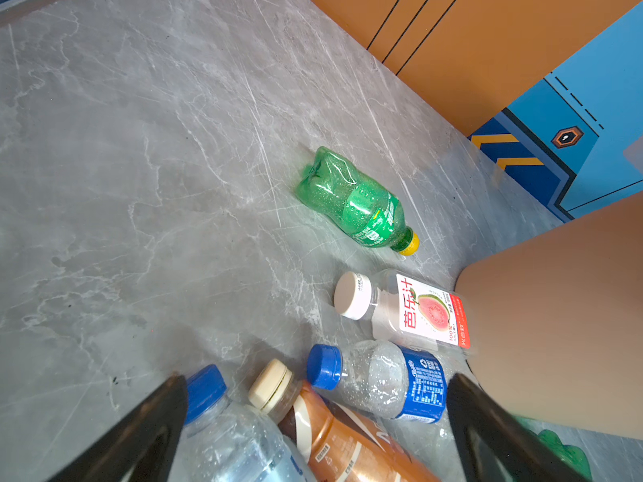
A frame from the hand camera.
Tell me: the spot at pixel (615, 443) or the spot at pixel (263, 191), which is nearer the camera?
The spot at pixel (263, 191).
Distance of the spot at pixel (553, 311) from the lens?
26.2cm.
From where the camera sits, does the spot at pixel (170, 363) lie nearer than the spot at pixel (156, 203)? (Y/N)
Y.
